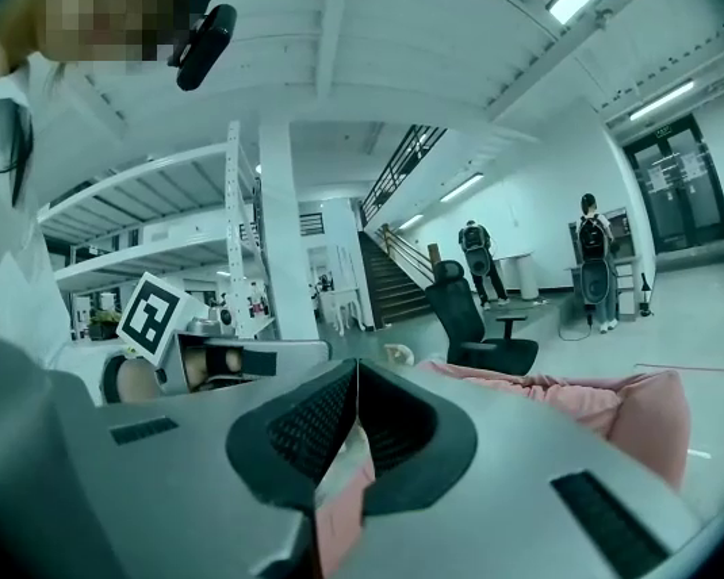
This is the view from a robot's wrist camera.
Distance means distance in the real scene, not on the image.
distance between the spot at (x=514, y=260) and the spot at (x=440, y=96): 8.9 ft.
distance between the spot at (x=290, y=213) and the spot at (x=478, y=319): 5.1 ft.
distance between the spot at (x=517, y=141) and the spot at (x=341, y=215): 10.8 ft.
the spot at (x=341, y=215) camera depth: 11.1 ft.
the spot at (x=514, y=260) or the spot at (x=199, y=240) farther away: The spot at (x=514, y=260).
depth of the spot at (x=440, y=96): 4.7 ft.
